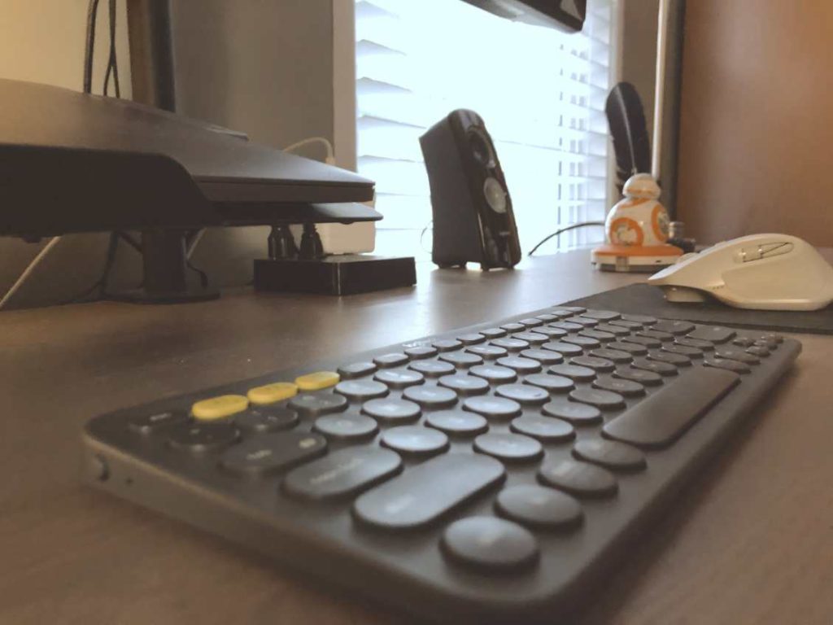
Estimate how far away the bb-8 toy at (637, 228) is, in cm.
107.1
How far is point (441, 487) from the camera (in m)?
0.197
